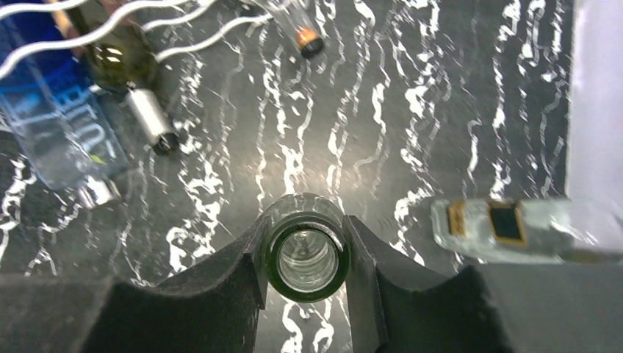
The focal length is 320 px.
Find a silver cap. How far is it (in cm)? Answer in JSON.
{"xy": [98, 191], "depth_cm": 32.9}
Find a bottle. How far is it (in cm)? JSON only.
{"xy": [51, 109], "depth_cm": 35.7}
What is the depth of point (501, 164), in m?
0.443
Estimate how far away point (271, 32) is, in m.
0.413
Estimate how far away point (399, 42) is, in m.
0.434
